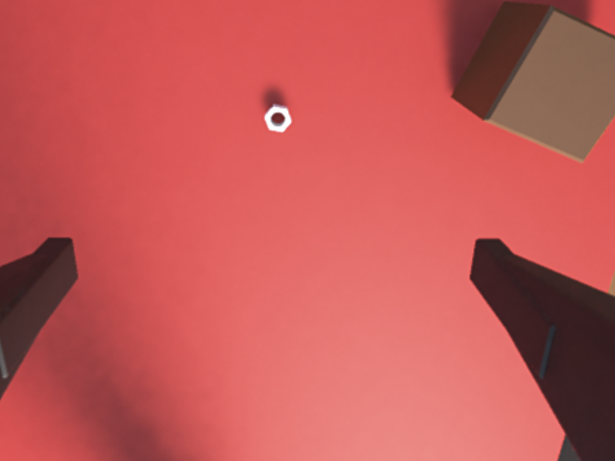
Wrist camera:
distance from fingertips to the surface at (394, 320) (cm) = 15.2
distance from fingertips to the block at (551, 77) (cm) = 11.3
distance from fingertips to the nut at (277, 125) (cm) = 10.1
distance from fingertips to the surface at (236, 446) (cm) = 21.5
